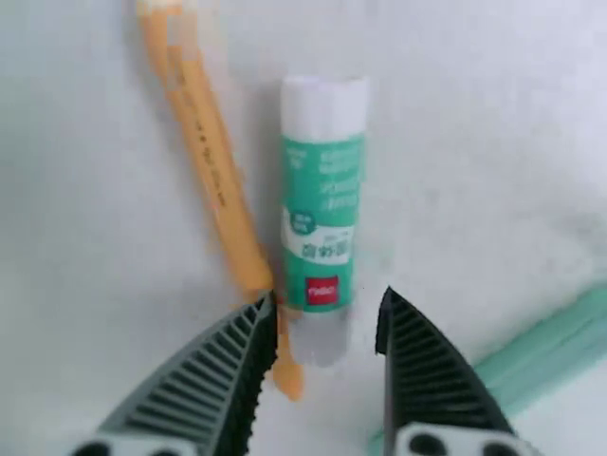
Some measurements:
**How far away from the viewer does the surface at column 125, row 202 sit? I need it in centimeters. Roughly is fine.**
I'd say 13 centimeters.

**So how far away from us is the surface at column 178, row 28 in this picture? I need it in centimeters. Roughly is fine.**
Around 11 centimeters.

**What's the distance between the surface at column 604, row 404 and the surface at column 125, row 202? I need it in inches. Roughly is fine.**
They're about 8 inches apart.

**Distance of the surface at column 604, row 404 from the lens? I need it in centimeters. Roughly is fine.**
Close to 17 centimeters.

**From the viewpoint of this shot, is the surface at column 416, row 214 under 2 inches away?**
No.

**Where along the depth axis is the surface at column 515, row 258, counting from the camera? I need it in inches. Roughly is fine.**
5 inches or so.

